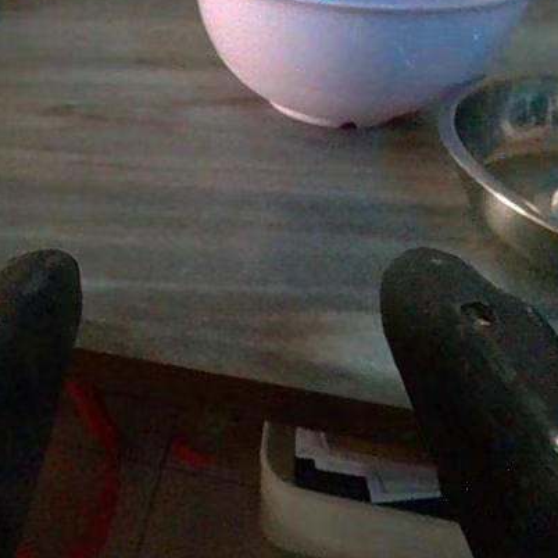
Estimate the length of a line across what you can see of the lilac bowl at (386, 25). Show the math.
Actual size ≈ 12.1 cm
Edge pixels: (204, 25), (515, 25)
Size in pixels = 515 - 204 = 311 px
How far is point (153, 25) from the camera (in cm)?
38.1
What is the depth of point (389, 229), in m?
0.209
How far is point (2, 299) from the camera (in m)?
0.076
